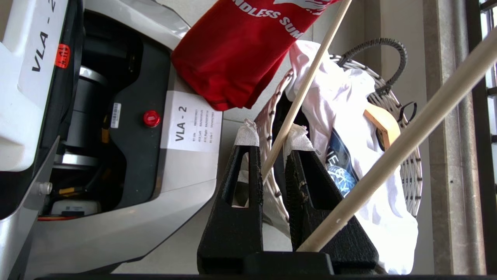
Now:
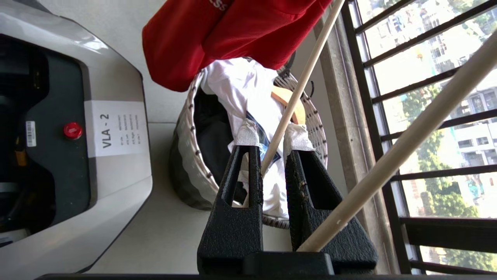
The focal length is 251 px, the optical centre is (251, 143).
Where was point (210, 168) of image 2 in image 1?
[279, 186]
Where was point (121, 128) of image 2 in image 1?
[196, 123]
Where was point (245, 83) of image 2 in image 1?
[336, 95]
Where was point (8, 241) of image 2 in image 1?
[81, 211]
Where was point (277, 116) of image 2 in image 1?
[365, 139]
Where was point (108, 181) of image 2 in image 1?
[173, 176]
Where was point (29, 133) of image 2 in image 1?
[114, 114]
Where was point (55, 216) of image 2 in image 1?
[121, 199]
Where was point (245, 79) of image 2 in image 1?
[338, 91]
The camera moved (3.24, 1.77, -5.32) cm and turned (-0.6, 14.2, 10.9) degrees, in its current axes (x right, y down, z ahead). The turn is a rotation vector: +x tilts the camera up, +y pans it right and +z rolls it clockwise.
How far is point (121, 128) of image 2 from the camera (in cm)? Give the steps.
In image 1: (196, 123)
Lens distortion: small
Corrected for the turn = (196, 123) rotated by (0.6, -14.2, -10.9) degrees = (122, 136)
Shift in y = 136 − 128 = 8 px, too small to triangulate
Estimated depth ≈ 45.1 cm
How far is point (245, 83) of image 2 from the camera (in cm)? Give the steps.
In image 1: (336, 95)
Lens distortion: small
Corrected for the turn = (336, 95) rotated by (0.6, -14.2, -10.9) degrees = (261, 86)
Shift in x = 261 − 245 = 16 px
Pixels from centre = 261 − 251 = 10 px
Depth = (focal length × move right − pixels from centre × move ahead) ÷ shift = (251 × 3.24 − 10 × (-5.32)) ÷ 16 = (813.24 − (-53.2)) ÷ 16 = 866.44 ÷ 16 = 54.2 cm
